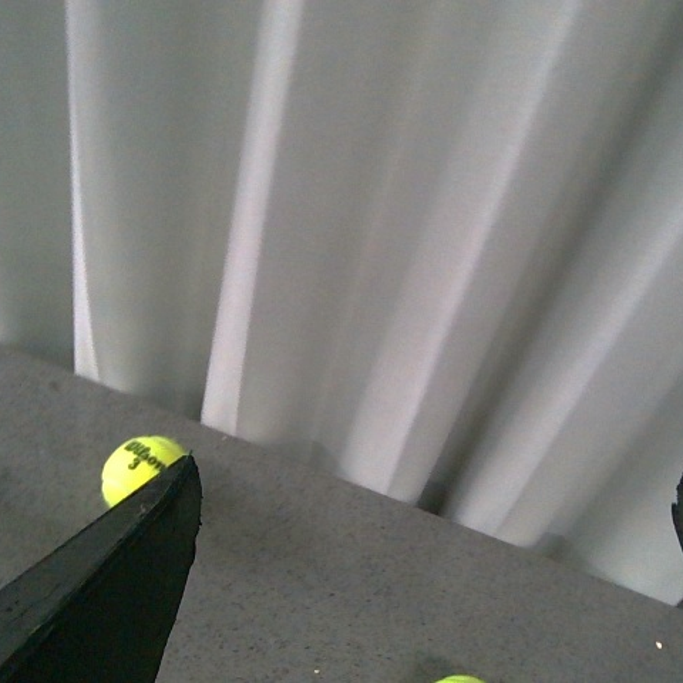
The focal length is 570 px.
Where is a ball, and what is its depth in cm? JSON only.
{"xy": [144, 456], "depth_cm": 47.1}
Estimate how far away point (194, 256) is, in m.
0.52
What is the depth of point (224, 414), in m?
0.56
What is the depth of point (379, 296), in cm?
49.3
